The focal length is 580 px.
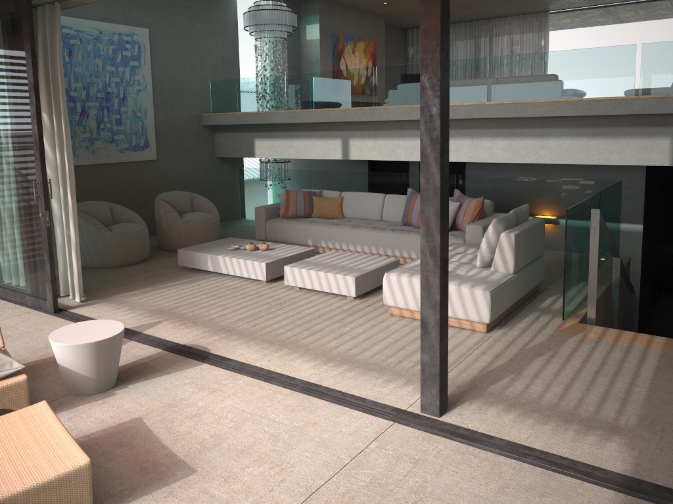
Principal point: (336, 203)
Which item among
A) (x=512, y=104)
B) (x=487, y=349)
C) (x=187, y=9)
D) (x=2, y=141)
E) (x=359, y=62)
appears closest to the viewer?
(x=487, y=349)

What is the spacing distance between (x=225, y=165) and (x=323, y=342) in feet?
21.6

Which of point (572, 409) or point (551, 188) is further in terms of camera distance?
point (551, 188)

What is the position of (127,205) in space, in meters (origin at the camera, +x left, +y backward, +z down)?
(3.24, -9.01, 0.04)

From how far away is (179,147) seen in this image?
9772 mm

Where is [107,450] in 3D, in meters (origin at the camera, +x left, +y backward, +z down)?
(1.25, -3.18, 1.35)

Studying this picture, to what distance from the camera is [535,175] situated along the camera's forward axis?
889 cm

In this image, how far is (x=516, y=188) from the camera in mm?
7906

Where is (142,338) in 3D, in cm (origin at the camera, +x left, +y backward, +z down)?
(160, -479, 112)

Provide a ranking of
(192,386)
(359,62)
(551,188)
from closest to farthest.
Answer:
(192,386)
(551,188)
(359,62)

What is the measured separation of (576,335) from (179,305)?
142 inches

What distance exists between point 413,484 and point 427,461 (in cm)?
22

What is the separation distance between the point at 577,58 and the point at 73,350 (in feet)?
19.7

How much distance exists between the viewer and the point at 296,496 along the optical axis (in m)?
2.75

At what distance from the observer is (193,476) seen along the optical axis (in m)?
2.92

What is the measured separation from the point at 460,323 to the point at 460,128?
356 cm

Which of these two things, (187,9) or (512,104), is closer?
(512,104)

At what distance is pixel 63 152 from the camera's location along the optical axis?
5758mm

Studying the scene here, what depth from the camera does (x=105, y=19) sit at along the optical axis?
8.51 meters

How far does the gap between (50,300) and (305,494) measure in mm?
3783

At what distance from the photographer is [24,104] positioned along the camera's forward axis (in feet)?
17.7

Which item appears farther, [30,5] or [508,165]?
[508,165]

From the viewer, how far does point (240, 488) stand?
2.82 meters
